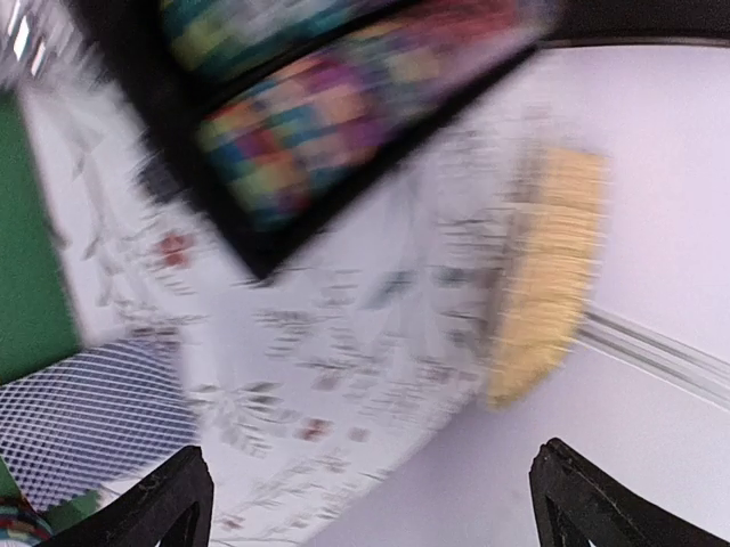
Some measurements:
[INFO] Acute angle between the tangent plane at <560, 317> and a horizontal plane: 20 deg
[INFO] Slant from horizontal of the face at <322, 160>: 16 deg
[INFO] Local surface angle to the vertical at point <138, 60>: 82 deg
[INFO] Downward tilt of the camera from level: 46 deg
